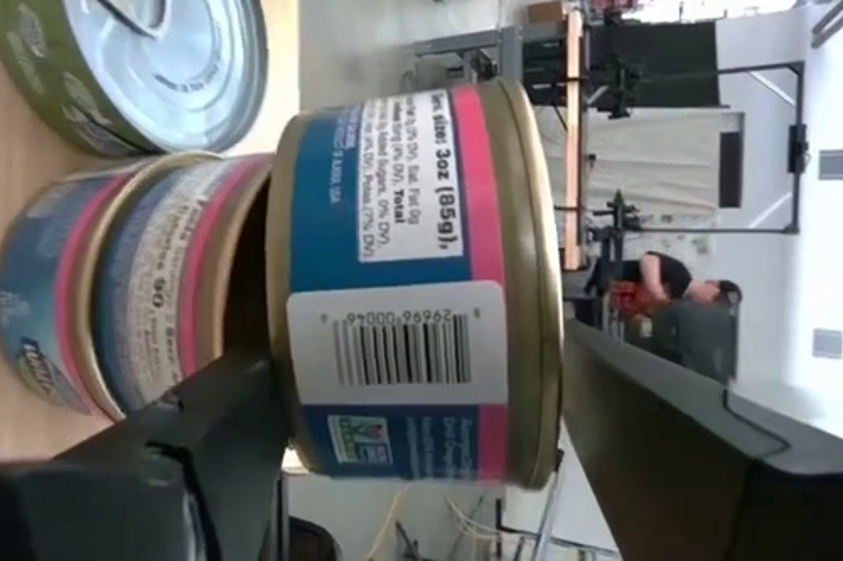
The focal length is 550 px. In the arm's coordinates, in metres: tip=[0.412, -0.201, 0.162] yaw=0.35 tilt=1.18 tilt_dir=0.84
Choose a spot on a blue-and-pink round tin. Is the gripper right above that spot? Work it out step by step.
Blue-and-pink round tin: pixel (412, 283)
Spot straight below the gripper: (35, 332)
Offset right in the picture ≈ -0.020 m, ignoring height (the point only appears right of the landing spot because of the viewpoint)
Offset up in the picture ≈ 0.012 m
Picture right, in the arm's axes = (cos(yaw), sin(yaw)) = (cos(0.35), sin(0.35)) = (0.939, 0.343)
Picture up, in the arm's axes = (-sin(yaw), cos(yaw)) = (-0.343, 0.939)
Move = offset right · picture right + offset up · picture up = -0.020 · (0.939, 0.343) + 0.012 · (-0.343, 0.939) = (-0.023, 0.004) m
Goal = tip + move = (0.412, -0.201) + (-0.023, 0.004) = (0.389, -0.197) m
Length of the move = √((-0.023)² + 0.004²) = 0.023 m
Lined up (within 0.02 m)? 0.023 ≥ 0.02, so no
